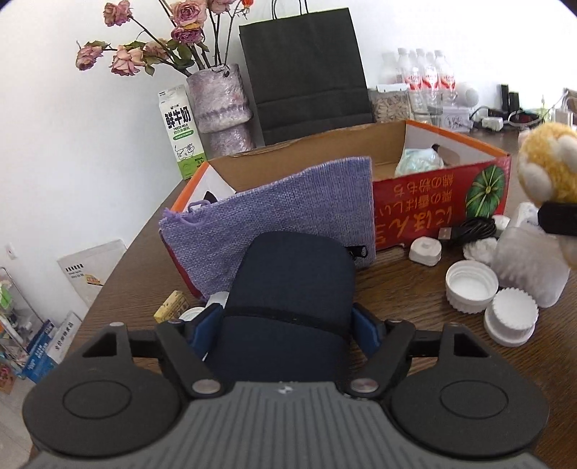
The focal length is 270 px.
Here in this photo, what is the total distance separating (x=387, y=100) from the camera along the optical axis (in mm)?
534

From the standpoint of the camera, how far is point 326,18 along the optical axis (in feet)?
1.419

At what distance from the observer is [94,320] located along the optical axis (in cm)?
23.0

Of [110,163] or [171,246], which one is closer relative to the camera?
[171,246]

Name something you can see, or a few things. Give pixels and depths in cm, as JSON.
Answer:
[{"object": "open red-and-orange cardboard box", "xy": [443, 194], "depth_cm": 19.4}, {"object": "dark navy cylindrical pouch", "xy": [292, 288], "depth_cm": 13.7}]

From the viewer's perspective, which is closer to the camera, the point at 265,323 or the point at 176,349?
the point at 176,349

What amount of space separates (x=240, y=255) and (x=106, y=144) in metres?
0.749

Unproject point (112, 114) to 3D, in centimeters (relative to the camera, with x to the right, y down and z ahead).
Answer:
(-50.4, -36.7, 59.7)

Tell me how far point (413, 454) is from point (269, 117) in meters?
0.605

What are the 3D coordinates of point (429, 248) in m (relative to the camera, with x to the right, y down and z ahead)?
(0.119, 0.006, 0.202)

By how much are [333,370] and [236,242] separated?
102mm

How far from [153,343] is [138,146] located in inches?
29.69

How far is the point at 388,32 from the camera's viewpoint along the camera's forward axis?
521 mm

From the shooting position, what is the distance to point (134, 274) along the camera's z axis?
29.1cm

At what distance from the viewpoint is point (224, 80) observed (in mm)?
498

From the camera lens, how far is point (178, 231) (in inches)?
6.33

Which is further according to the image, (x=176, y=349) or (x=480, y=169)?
(x=480, y=169)

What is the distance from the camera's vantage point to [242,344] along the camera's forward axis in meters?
0.114
